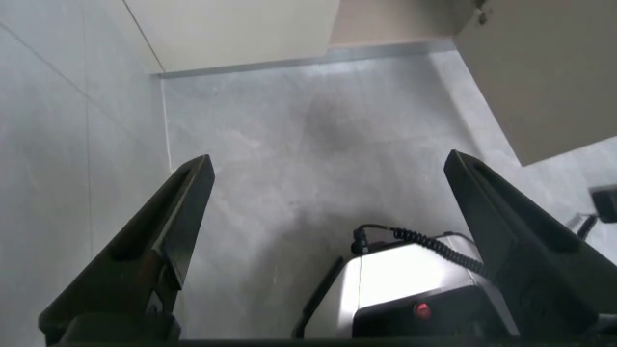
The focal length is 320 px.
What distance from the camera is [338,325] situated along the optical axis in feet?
1.71

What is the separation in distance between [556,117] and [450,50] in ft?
1.34

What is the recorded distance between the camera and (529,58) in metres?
0.68

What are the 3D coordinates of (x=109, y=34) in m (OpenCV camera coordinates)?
(-0.323, -0.233, 0.514)

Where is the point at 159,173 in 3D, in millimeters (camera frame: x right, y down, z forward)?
(-318, -8, 681)

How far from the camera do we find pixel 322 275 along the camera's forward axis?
2.508 ft

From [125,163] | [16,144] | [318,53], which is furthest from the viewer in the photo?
[318,53]

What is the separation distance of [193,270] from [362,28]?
0.73m

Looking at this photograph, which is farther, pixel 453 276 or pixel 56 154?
pixel 453 276

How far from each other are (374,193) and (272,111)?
1.139ft

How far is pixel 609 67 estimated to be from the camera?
1.828 feet

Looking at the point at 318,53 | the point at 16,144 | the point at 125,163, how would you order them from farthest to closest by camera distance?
the point at 318,53 → the point at 125,163 → the point at 16,144

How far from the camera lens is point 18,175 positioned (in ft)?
0.92

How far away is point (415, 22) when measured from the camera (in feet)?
2.77

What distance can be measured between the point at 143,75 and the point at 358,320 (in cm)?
63.6

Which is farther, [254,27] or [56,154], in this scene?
[254,27]

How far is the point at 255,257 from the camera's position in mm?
751

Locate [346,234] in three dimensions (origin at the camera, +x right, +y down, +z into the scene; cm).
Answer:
(10.0, 14.6, 79.4)

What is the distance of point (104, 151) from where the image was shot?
0.45 meters

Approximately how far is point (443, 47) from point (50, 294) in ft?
3.44

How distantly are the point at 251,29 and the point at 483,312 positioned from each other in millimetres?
695

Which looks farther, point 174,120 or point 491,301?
point 174,120

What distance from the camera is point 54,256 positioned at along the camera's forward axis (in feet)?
1.03
